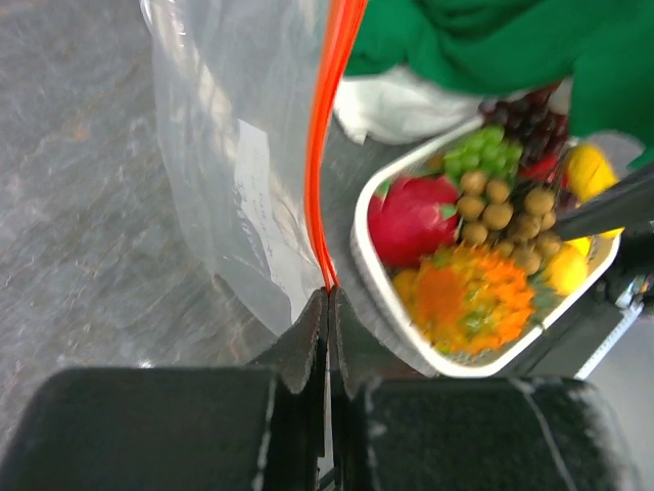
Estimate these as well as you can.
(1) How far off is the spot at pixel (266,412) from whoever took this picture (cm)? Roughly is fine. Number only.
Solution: 3
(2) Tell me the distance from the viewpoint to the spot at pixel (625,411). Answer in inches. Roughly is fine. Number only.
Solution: 22
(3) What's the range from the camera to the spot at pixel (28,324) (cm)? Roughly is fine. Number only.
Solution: 36
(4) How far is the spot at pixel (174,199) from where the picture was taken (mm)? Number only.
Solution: 427
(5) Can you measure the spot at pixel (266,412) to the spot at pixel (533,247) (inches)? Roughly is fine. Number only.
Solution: 18
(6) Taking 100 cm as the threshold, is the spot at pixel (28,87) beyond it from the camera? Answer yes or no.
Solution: no
